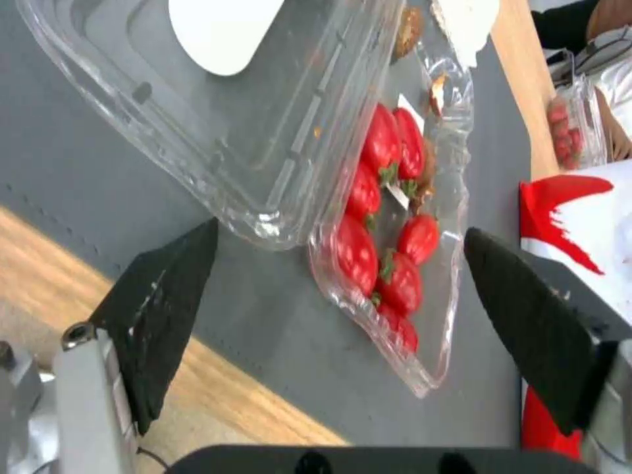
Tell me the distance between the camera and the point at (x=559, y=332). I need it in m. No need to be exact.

The depth is 0.08 metres.

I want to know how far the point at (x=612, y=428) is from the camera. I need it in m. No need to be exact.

The camera is 0.07 metres from the point at (x=612, y=428).

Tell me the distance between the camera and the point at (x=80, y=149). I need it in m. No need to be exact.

The camera is 0.10 metres from the point at (x=80, y=149).

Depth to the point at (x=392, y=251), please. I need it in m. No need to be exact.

Depth: 0.17 metres.

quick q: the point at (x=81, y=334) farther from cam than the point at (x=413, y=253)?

nope

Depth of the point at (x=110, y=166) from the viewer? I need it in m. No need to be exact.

Looks like 0.10 metres.

